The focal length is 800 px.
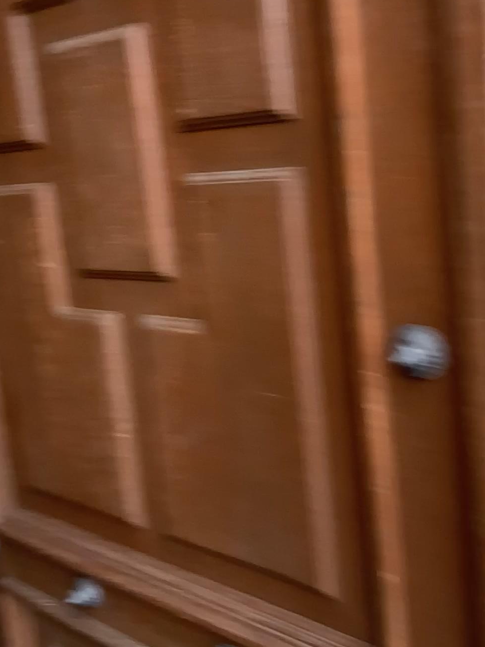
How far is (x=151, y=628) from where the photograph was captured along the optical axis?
144 cm

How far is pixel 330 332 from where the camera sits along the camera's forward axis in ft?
3.37

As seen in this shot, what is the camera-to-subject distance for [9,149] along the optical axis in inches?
56.2

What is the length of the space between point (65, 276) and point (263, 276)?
46 centimetres

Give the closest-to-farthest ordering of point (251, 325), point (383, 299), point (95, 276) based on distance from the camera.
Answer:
point (383, 299)
point (251, 325)
point (95, 276)

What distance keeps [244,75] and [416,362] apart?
0.42m

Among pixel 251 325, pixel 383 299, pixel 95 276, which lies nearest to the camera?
pixel 383 299

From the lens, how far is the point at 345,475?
1.07 m

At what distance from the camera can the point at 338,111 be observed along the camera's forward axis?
930mm

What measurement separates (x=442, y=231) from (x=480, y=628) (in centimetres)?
47

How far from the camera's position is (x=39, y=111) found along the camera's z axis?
1.34m

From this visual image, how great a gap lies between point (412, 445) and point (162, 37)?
0.65 metres

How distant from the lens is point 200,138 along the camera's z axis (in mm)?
1113

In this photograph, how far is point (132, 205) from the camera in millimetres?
1229

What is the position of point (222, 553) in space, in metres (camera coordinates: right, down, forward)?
(-0.03, 0.35, 1.27)

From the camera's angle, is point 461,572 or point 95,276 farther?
point 95,276

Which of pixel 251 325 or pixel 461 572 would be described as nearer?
pixel 461 572

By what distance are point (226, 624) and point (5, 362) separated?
0.67 metres

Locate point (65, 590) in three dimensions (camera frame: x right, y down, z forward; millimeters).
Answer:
(-342, 516, 1618)

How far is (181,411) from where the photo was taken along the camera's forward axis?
126cm

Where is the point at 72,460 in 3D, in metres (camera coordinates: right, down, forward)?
(-0.31, 0.25, 1.50)

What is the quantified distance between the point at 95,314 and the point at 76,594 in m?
0.58
